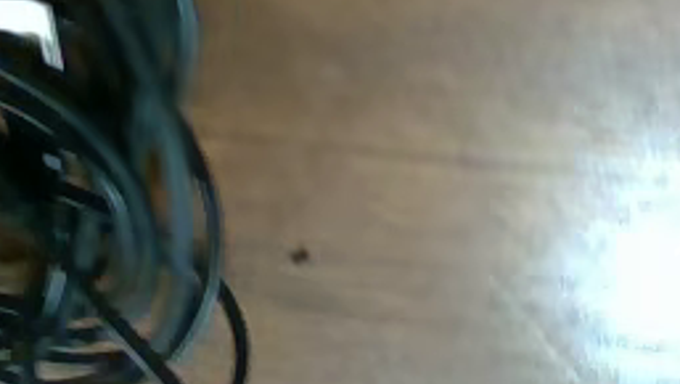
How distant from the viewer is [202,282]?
7.30 inches

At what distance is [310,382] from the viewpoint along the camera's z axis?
0.203m

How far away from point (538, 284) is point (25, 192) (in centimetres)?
10.8

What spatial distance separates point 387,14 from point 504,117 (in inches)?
1.22

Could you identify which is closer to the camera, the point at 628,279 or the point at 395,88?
the point at 395,88

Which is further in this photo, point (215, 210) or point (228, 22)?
point (215, 210)

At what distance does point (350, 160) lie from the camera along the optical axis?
6.82 inches

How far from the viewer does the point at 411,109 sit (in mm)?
168

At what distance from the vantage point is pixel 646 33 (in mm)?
161

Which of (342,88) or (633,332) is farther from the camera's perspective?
(633,332)

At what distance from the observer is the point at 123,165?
160 millimetres

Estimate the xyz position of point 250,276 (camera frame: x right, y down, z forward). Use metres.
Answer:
(-0.020, 0.018, 0.187)

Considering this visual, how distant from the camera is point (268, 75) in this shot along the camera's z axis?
163 millimetres

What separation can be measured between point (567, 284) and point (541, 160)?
3.1cm

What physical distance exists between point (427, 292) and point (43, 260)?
8.2 cm

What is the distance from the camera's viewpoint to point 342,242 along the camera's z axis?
18.3cm

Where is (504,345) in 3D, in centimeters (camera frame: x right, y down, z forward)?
(3.5, 3.4, 19.8)

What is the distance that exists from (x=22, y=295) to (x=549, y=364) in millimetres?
119

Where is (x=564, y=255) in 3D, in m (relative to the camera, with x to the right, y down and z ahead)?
(0.046, 0.013, 0.186)

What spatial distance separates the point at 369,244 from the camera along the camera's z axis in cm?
18.4
